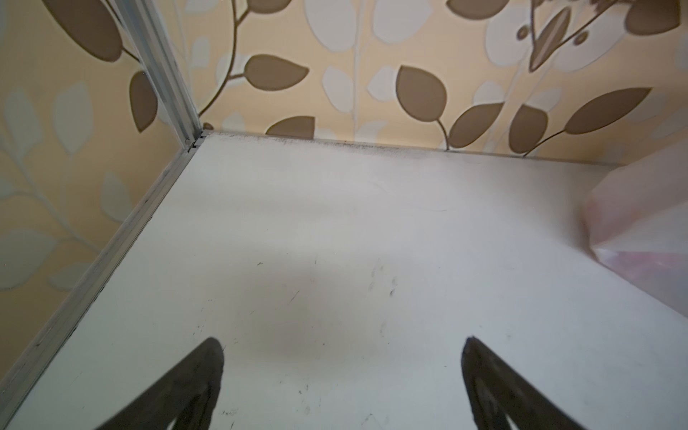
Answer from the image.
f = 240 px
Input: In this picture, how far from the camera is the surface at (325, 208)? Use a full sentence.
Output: The camera sees the surface at (325, 208) at a depth of 35cm.
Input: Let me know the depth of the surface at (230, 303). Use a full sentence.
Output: The picture puts the surface at (230, 303) at a depth of 26cm.
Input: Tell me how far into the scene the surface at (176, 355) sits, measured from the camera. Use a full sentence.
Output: Measured from the camera, the surface at (176, 355) is 22cm away.
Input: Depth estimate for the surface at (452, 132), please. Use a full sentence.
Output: The range from the camera to the surface at (452, 132) is 47cm.
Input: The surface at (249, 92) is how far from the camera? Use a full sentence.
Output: Along the camera's viewing axis, the surface at (249, 92) is 43cm out.
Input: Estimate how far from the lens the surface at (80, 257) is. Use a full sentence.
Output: The camera is separated from the surface at (80, 257) by 30cm.
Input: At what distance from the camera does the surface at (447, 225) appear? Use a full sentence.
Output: Seen from the camera, the surface at (447, 225) lies at a depth of 34cm.
